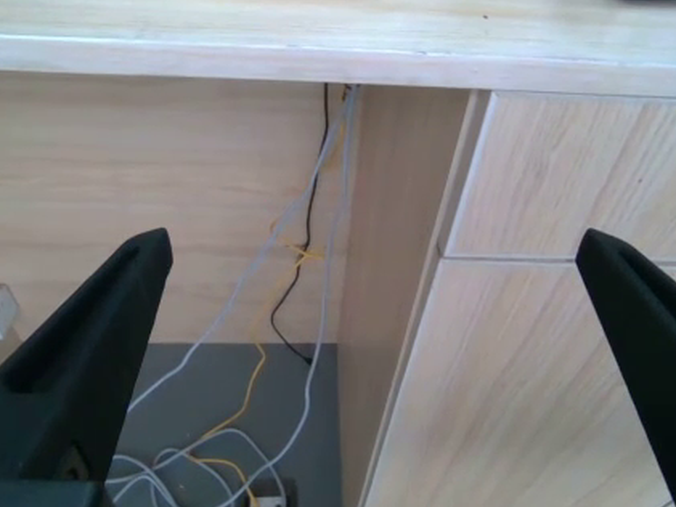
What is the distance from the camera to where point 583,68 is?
0.286 meters

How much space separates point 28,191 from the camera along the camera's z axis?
3.331 feet

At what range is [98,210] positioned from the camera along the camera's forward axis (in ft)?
3.445

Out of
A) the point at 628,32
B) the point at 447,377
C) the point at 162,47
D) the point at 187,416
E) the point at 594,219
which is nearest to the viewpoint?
the point at 162,47

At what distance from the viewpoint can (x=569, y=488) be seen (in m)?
0.717

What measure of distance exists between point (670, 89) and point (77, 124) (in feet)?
2.918

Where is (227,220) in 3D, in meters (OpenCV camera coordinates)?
(-0.217, -0.064, 1.074)

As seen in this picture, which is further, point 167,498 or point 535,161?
point 167,498

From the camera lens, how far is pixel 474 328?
0.448 metres

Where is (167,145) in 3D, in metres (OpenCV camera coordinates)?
(-0.296, -0.188, 0.951)

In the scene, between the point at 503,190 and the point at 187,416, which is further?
the point at 187,416

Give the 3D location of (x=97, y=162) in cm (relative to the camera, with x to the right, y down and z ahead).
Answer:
(-42.9, -16.2, 97.4)

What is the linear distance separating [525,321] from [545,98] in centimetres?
20.8

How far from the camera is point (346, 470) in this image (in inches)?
41.50

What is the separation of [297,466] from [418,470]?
0.562 meters

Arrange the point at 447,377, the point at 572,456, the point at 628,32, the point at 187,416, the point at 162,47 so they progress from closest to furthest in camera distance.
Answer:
1. the point at 162,47
2. the point at 628,32
3. the point at 447,377
4. the point at 572,456
5. the point at 187,416

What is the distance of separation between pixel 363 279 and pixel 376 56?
0.524m

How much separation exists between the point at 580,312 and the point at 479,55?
245 mm

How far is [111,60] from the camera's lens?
0.895ft

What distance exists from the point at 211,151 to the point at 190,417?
24.51 inches

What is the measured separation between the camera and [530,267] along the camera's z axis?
0.393 meters

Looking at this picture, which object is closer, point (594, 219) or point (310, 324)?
point (594, 219)

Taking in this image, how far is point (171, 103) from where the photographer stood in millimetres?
895
